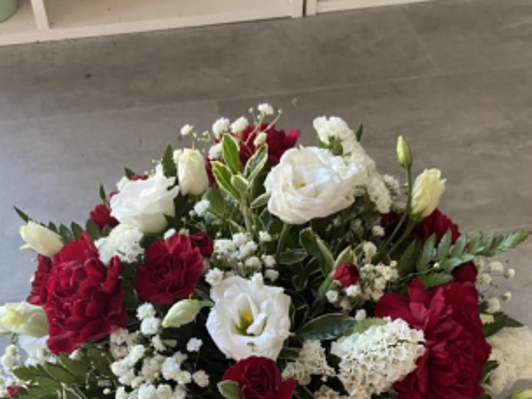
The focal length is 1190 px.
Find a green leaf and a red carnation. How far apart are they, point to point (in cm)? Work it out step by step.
Green leaf: pixel (326, 328), depth ≈ 72.5 cm
Red carnation: pixel (441, 350), depth ≈ 68.8 cm
Difference across the image ≈ 6.6 cm
Depth difference = 72.5 − 68.8 = 3.7 cm
Distance = √(difference across the image² + depth difference²) = √(6.6² + 3.7²) = 7.6 cm
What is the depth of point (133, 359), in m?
0.71
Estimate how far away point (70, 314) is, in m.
0.70
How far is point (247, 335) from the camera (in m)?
0.69
